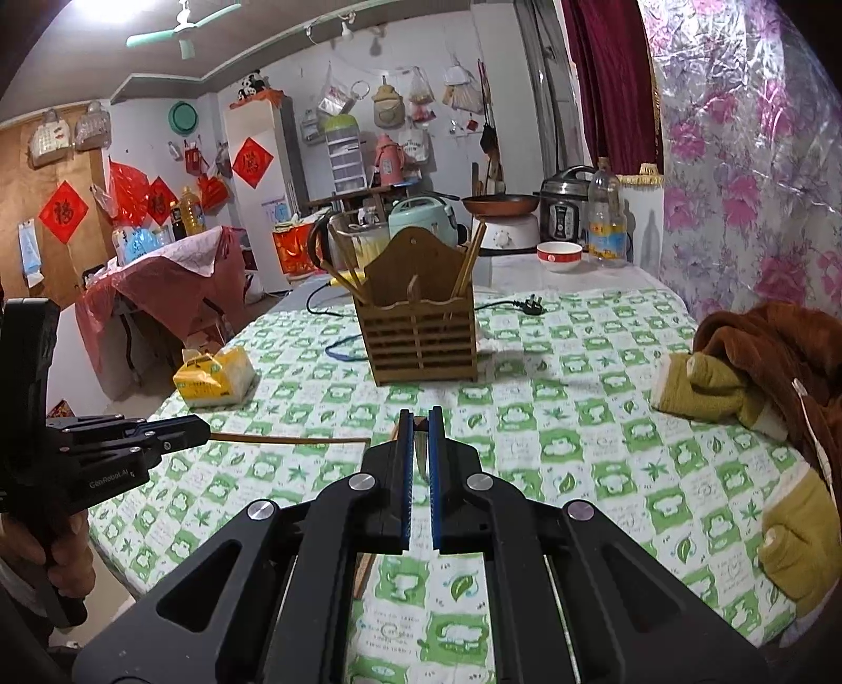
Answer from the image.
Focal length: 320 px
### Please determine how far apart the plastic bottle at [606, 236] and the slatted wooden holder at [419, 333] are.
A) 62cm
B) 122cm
A) 62cm

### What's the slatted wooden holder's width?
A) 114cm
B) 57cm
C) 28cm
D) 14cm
D) 14cm

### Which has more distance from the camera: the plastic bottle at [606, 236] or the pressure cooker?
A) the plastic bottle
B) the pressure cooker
B) the pressure cooker

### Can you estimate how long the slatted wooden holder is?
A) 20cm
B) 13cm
A) 20cm

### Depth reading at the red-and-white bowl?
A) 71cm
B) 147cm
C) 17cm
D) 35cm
A) 71cm

